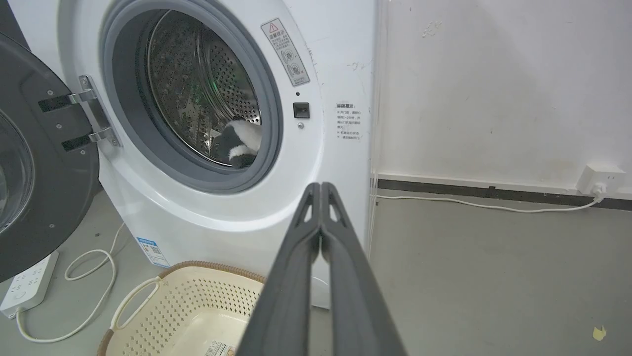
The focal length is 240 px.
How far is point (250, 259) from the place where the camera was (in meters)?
0.54

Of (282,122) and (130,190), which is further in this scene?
(130,190)

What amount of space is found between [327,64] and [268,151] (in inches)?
6.50

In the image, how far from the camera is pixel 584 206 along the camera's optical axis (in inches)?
30.85

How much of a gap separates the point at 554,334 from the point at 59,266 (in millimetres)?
1439

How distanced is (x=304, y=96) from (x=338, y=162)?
103 millimetres

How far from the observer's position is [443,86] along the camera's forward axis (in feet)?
2.34

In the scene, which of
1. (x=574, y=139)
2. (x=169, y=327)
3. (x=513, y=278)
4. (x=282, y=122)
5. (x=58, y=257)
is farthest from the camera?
(x=58, y=257)

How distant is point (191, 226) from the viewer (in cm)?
54.4

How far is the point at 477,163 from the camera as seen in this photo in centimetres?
79.7

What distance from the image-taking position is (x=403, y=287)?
0.64 meters

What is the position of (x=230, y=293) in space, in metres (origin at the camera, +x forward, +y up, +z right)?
(0.562, -0.233, -0.202)

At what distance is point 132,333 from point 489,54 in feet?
3.53

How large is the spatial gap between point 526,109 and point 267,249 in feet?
2.67

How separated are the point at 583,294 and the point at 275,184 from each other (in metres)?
0.79

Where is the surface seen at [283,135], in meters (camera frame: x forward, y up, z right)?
(0.380, 0.091, -0.053)

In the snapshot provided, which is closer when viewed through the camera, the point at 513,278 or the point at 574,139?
the point at 513,278

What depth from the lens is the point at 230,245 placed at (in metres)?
0.53

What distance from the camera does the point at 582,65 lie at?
1.963ft

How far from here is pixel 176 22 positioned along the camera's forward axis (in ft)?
1.42

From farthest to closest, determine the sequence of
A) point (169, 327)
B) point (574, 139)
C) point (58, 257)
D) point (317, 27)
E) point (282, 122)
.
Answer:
point (58, 257), point (574, 139), point (169, 327), point (282, 122), point (317, 27)

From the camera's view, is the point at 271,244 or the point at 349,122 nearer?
the point at 349,122

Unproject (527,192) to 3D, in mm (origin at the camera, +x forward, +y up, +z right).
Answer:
(790, 4, 696)
